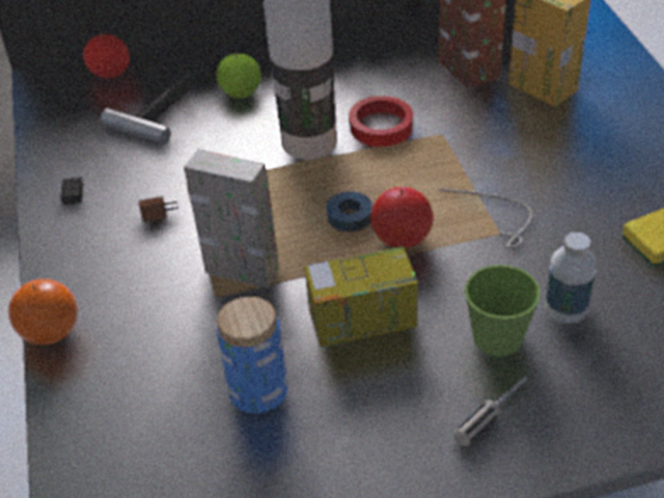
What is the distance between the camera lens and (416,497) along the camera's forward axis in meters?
1.061

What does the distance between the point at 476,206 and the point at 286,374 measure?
413 millimetres

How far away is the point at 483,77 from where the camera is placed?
63.67 inches

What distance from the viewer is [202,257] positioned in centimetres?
131.3

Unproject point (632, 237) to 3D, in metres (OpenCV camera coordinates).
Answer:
(0.404, -0.017, 1.317)

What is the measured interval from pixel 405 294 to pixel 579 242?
0.219 metres

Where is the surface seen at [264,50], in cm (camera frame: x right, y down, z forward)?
(-11.4, -33.7, 173.0)

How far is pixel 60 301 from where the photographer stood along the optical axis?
122.2 cm

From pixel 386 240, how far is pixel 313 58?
277mm

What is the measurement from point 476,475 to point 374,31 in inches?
36.62

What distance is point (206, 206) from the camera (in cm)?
124.5

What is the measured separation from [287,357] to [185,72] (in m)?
0.622

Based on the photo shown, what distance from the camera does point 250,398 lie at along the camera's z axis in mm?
1134

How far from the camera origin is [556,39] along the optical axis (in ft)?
4.920

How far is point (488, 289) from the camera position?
1215 millimetres

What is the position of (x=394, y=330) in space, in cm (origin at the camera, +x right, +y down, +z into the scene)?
(7.8, 10.2, 123.7)

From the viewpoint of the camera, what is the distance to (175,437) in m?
1.140
